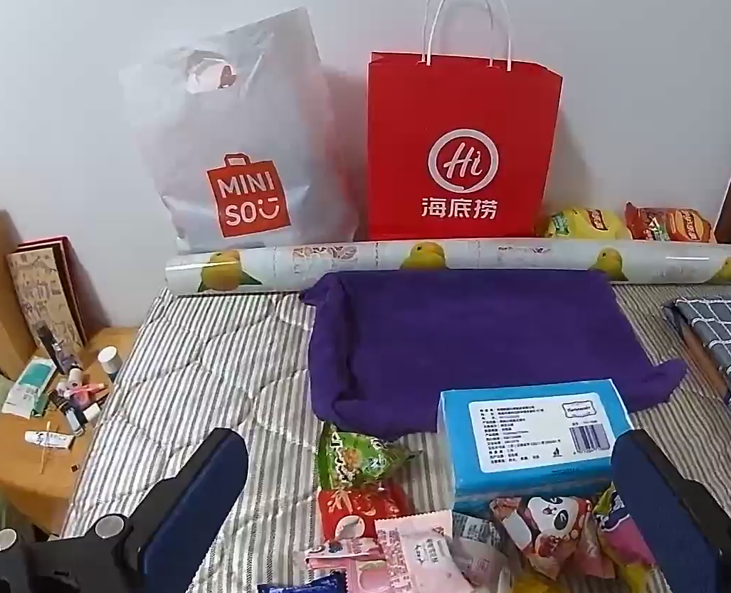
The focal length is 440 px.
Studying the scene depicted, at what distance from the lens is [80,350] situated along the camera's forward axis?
0.725 metres

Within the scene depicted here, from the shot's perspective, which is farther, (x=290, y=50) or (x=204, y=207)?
(x=204, y=207)

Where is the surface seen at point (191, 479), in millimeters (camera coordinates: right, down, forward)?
(-39, 39, 84)

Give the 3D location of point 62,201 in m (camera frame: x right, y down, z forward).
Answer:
(-0.552, -0.169, 0.635)

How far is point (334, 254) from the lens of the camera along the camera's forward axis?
1.684 feet

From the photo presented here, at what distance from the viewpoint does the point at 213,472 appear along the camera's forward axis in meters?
0.090

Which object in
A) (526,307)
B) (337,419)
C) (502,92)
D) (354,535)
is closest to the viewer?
(354,535)

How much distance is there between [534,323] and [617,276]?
159 mm

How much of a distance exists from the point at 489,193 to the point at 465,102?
12.1 cm

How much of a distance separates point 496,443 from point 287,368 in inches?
9.18

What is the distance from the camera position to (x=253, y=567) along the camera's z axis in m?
0.277

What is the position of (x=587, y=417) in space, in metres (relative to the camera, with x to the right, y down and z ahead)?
(0.173, 0.097, 0.305)

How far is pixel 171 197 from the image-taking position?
0.505 meters

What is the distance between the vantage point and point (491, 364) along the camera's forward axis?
1.432 ft

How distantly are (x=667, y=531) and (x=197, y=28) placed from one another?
670 millimetres

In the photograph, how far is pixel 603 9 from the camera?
0.459m

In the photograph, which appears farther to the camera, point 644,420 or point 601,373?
point 601,373

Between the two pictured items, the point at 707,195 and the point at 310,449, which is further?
the point at 707,195

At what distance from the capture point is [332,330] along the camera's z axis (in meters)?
0.439

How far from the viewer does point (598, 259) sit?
508 millimetres

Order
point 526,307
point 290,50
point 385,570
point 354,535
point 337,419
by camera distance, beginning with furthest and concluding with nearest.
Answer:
point 526,307 → point 290,50 → point 337,419 → point 354,535 → point 385,570

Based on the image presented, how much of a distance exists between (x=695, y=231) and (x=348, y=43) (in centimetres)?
62.7

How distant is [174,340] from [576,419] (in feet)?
1.427
